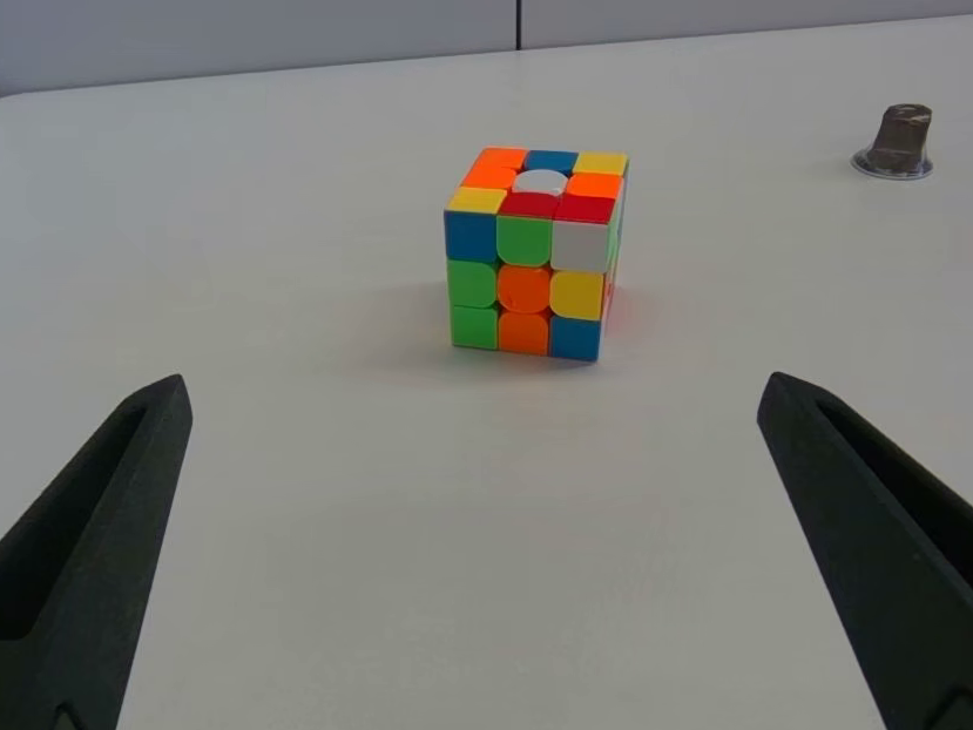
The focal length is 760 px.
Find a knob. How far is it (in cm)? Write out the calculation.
Pixel: (893, 141)
Endpoints: (892, 106), (892, 178)
Size in pixels = 178 - 106 = 72 px
Real size ≈ 3.5 cm
Depth = focal length · real size / size in pixels = 760 · 3.5 / 72 = 36.9 cm
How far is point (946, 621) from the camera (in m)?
0.078
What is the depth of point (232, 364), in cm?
29.6
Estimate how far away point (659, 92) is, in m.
0.491
